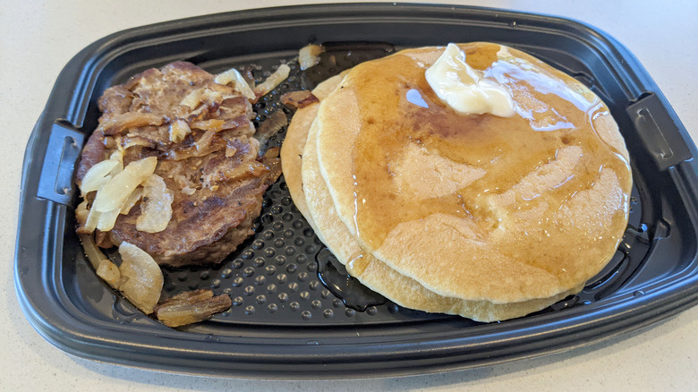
Along the camera's depth axis, how much farther is point [348, 18] than the butter pat at [467, 86]? Round it. Answer in a sentence.

The distance from the camera to point [348, 18] exceeds that to the butter pat at [467, 86] by 2 in.

If you measured from the camera, would the caramelized onion slice at [191, 307] or point [554, 97] be closer? Answer in a sentence.

For the caramelized onion slice at [191, 307] versus point [554, 97], closer to the camera is the caramelized onion slice at [191, 307].

How far into the scene is the pancake at [474, 177], counting from the camera? Round it. Answer in a sentence.

The pancake at [474, 177] appears at a camera distance of 7 in.

Depth reading at point [208, 283]? Round it. Tell me briefly.

The camera depth at point [208, 283] is 7 in.

How far is the pancake at [474, 177] away from the caramelized onion slice at [191, 307]? Round it. Answer in a sentence.

The distance of the pancake at [474, 177] from the caramelized onion slice at [191, 307] is about 5 in.

Let me know the depth of point [97, 144]. Round it. Tell me briefly.

Measured from the camera, point [97, 144] is 8 in away.

Not the pixel distance, the real one: how far is the butter pat at [467, 86] from point [208, 283]? Round it. Answer in a sentence.

The direct distance between the butter pat at [467, 86] and point [208, 283] works out to 5 in.

